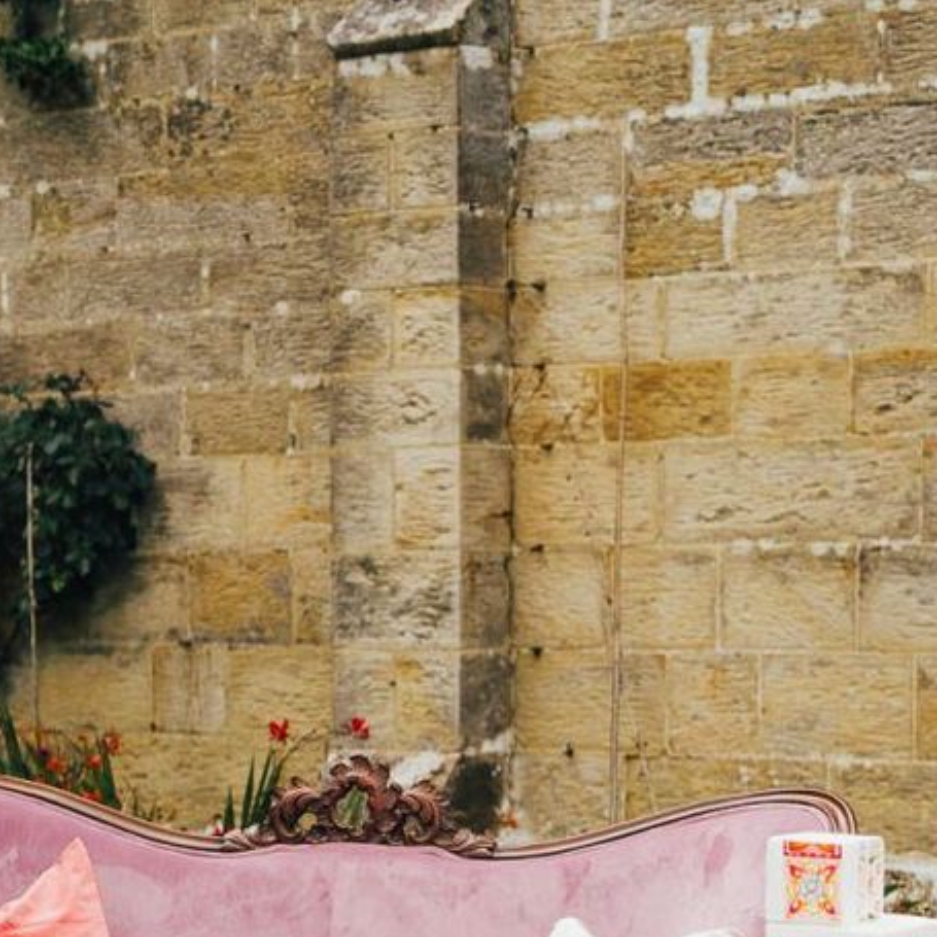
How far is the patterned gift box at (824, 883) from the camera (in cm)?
314.1
